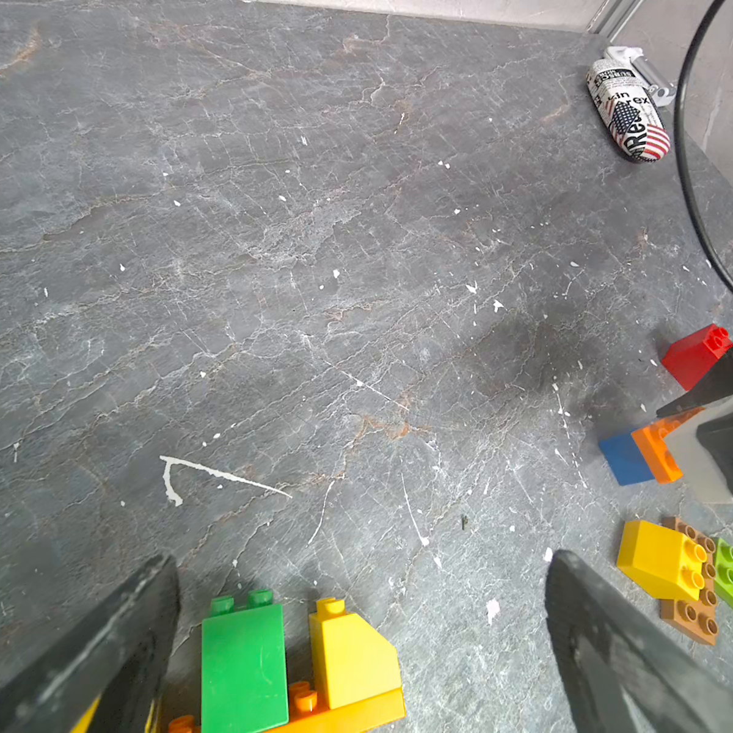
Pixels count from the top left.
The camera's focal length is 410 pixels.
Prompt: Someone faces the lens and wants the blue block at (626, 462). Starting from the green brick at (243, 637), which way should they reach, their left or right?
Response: left

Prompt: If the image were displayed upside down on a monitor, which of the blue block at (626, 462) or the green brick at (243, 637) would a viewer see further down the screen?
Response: the blue block

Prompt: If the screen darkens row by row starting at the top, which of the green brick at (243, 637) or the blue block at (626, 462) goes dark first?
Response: the blue block

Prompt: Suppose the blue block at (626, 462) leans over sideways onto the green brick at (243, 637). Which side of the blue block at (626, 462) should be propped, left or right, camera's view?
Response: left

